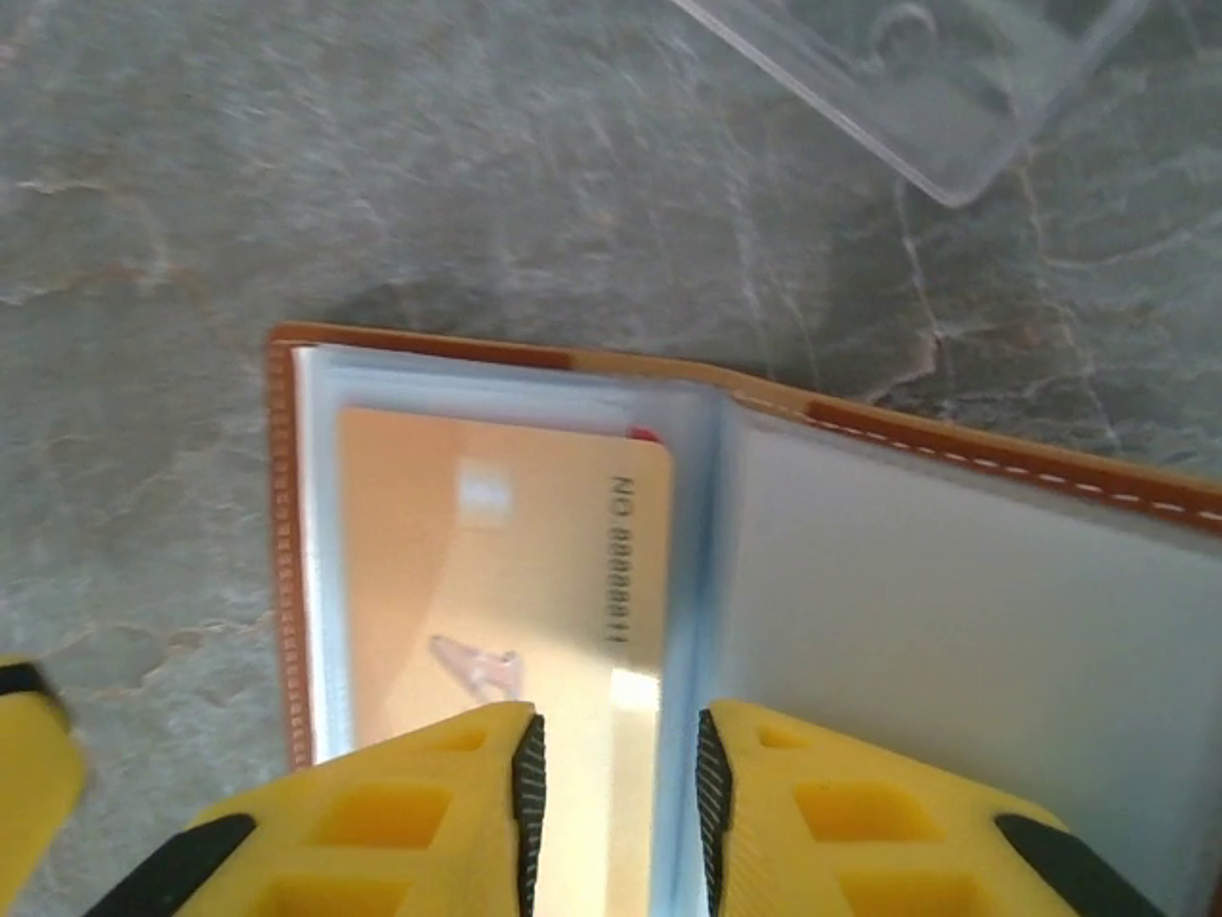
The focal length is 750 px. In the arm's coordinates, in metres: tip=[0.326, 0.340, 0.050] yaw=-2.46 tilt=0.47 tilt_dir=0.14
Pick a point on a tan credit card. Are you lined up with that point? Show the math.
Tan credit card: pixel (506, 549)
Where the gripper would land: (656, 686)
Gap right in the image: about -0.022 m
Gap up in the image: about 0.017 m
Image right, in the arm's axes = (cos(yaw), sin(yaw)) = (cos(-2.46), sin(-2.46)) = (-0.777, -0.630)
Image up, in the arm's axes = (-sin(yaw), cos(yaw)) = (0.630, -0.777)
Move = gap right * image right + gap up * image up = -0.022 * (-0.777, -0.630) + 0.017 * (0.630, -0.777) = (0.028, 0.001) m
New position = tip + move = (0.326, 0.340) + (0.028, 0.001) = (0.354, 0.341) m
Distance to move = sqrt(0.028^2 + 0.001^2) = 0.028 m
Lined up (within 0.02 m)? 0.028 >= 0.02, so no
